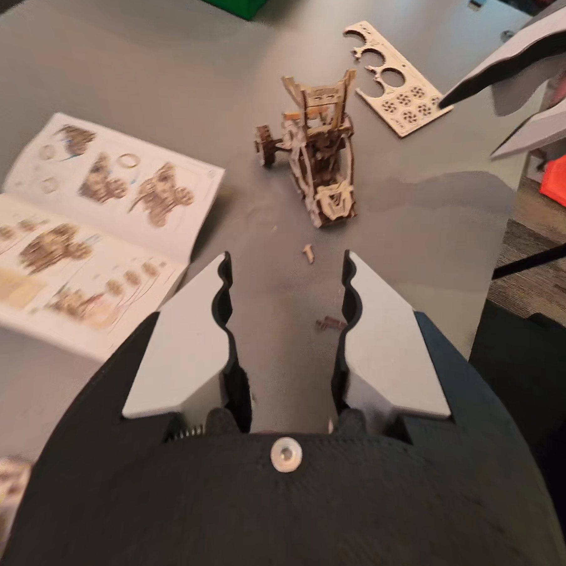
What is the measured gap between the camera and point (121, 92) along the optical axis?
25.6cm

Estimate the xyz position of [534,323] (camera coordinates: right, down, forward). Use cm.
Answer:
(28.7, 4.6, 28.2)

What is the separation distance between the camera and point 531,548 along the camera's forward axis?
41 millimetres

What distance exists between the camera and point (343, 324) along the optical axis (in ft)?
0.69

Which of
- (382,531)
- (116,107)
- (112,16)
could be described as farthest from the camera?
(112,16)

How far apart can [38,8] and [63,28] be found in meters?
0.04

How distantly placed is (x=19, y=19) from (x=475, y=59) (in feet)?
1.76

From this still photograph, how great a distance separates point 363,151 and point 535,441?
0.30m

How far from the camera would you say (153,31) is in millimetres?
283

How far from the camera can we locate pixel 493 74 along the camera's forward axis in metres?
0.18

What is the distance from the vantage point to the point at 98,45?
10.61 inches

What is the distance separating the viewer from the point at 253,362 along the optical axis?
19.7 centimetres

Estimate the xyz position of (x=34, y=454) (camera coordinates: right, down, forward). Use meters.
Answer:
(-0.162, 0.112, 0.170)

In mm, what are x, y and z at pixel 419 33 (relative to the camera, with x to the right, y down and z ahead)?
(183, -332, 327)

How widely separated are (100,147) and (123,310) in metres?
0.14

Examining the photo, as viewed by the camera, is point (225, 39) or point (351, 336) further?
point (225, 39)

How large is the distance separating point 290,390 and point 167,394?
5.68 inches

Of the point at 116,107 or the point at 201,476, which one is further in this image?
the point at 116,107

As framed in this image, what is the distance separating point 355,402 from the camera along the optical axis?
7.0cm

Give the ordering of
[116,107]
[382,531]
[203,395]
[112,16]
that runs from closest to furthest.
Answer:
1. [382,531]
2. [203,395]
3. [116,107]
4. [112,16]

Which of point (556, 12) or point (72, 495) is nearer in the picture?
point (72, 495)

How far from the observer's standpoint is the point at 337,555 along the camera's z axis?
0.04 metres
